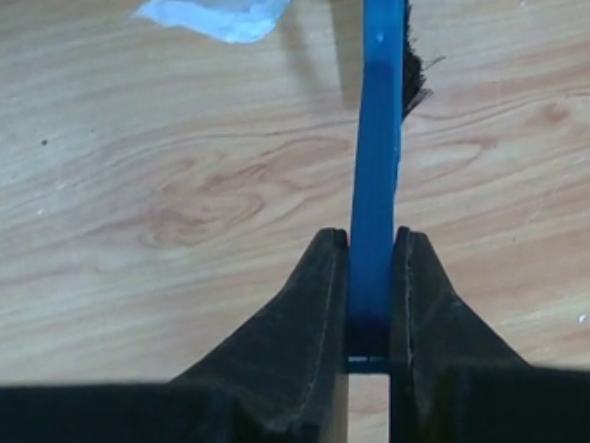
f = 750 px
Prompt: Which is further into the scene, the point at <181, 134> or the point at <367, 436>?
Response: the point at <367, 436>

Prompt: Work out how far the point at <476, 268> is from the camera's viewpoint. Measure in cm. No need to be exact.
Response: 30 centimetres

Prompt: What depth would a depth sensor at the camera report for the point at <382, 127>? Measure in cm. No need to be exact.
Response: 13 centimetres

